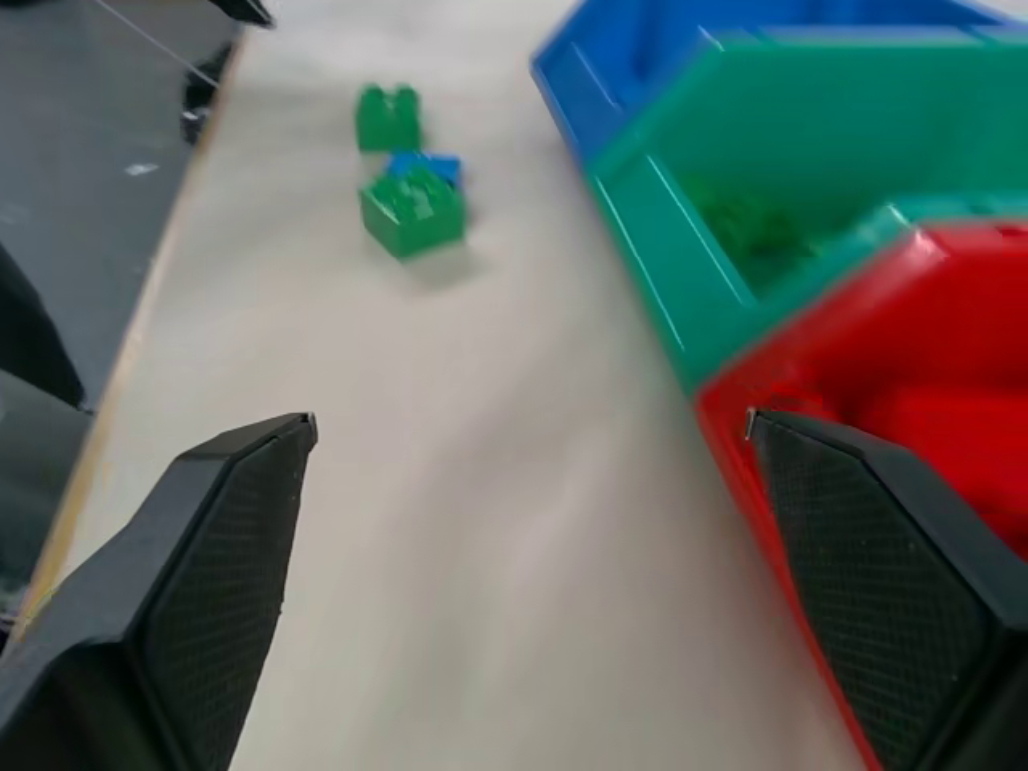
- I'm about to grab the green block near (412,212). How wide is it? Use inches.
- 1.7 inches
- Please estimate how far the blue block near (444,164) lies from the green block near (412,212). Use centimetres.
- 4.3 centimetres
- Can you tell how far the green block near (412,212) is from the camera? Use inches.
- 9.8 inches
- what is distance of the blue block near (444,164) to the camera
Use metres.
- 0.280 metres
